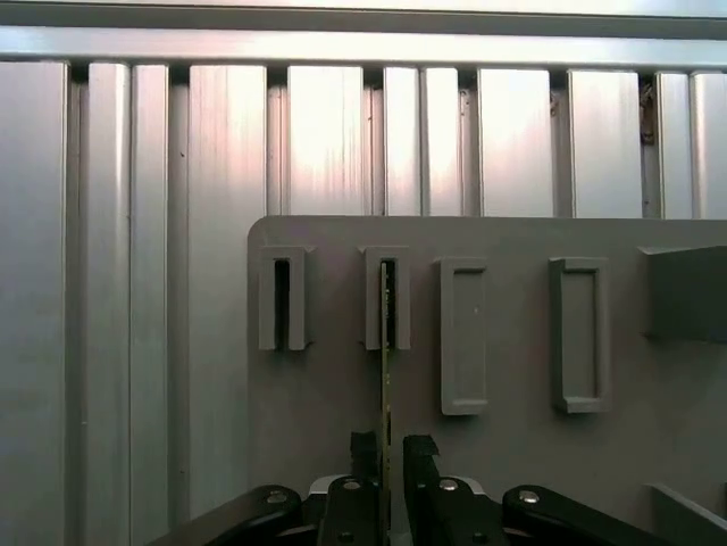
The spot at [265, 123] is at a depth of 184 mm.
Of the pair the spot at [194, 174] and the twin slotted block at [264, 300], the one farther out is the spot at [194, 174].
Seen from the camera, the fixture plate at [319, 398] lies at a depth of 174 mm.
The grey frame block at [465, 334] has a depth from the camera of 169 mm.
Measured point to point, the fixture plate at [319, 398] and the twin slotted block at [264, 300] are 46 mm apart.
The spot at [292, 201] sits 183 mm from the camera.
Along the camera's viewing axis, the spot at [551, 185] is 188 mm out.
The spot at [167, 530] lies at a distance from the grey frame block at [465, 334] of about 140 mm.
